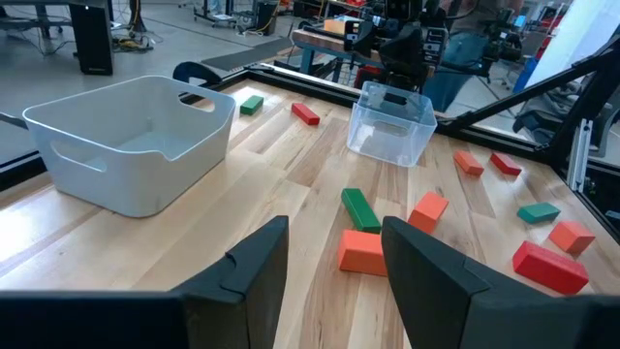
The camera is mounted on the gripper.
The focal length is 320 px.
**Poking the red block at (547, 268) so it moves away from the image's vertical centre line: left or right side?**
Left

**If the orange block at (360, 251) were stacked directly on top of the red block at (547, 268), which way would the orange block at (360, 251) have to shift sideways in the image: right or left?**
Right

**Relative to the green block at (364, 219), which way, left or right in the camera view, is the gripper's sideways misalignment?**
Left

